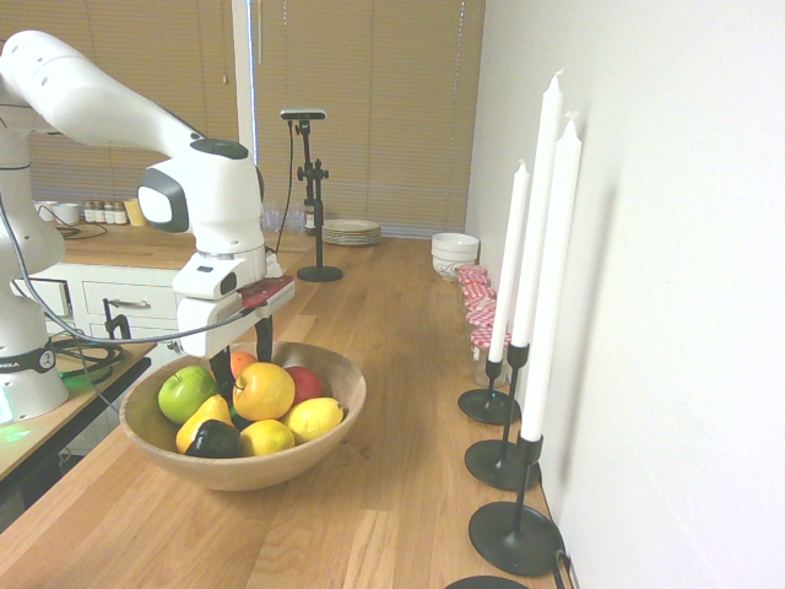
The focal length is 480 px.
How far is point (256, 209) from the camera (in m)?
0.609
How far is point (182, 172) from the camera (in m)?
0.587
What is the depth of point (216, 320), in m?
0.607
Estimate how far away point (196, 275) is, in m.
0.587
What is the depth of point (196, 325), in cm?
58.1
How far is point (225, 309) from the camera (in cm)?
62.4
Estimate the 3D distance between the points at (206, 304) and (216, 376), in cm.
13.4
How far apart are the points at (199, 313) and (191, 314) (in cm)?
1.1
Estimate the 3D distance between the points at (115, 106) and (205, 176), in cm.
25.2
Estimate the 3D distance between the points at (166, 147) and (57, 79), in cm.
15.5
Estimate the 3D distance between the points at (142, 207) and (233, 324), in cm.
19.3
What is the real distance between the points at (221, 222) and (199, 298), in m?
0.097
